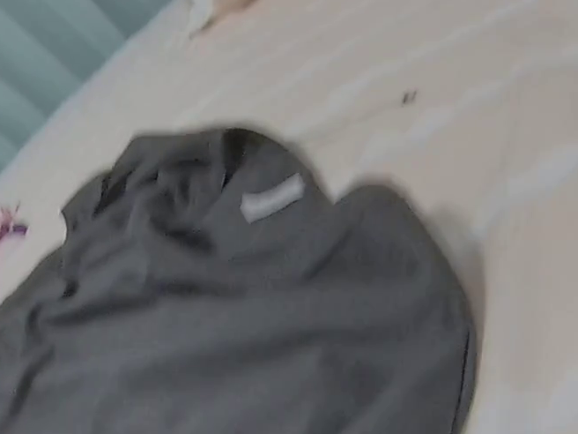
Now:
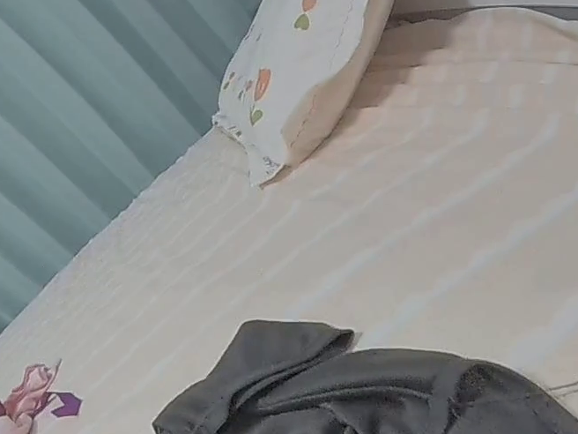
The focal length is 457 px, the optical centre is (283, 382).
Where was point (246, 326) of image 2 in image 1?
[134, 139]
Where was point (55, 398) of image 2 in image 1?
[11, 230]
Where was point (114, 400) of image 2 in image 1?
[49, 218]
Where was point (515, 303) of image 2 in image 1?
[312, 97]
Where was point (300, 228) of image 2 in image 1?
[205, 68]
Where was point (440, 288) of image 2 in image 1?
[270, 95]
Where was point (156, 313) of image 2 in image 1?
[93, 149]
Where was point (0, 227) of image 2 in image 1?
out of view
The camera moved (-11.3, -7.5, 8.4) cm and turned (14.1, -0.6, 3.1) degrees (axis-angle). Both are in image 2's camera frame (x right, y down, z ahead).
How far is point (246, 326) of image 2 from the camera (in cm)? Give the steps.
Same point in image 1: (134, 139)
Lens distortion: too large to triangulate
Depth by eye ≈ 33.2 cm
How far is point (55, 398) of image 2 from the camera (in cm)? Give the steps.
Same point in image 1: (11, 230)
Lens distortion: too large to triangulate
Depth by eye ≈ 57.1 cm
